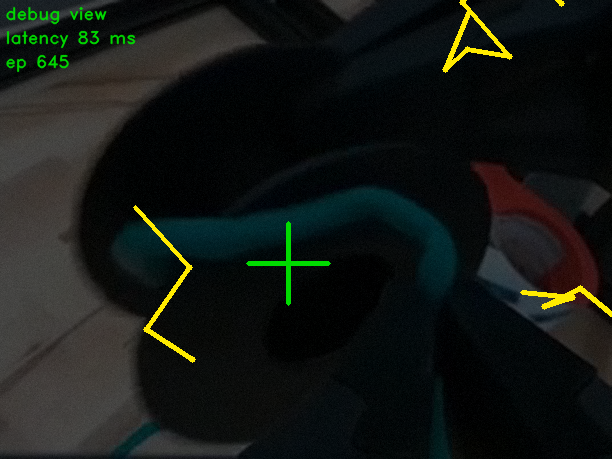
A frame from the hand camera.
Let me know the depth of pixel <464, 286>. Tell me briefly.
Pixel <464, 286> sits 9.8 centimetres from the camera.
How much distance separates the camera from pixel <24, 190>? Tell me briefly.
The camera sees pixel <24, 190> at a depth of 39.9 centimetres.
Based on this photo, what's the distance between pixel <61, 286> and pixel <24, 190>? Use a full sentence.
Taking depth into account, pixel <61, 286> and pixel <24, 190> are 6.3 centimetres apart.
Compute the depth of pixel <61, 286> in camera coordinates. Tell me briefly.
The scene depth at pixel <61, 286> is 37.2 centimetres.
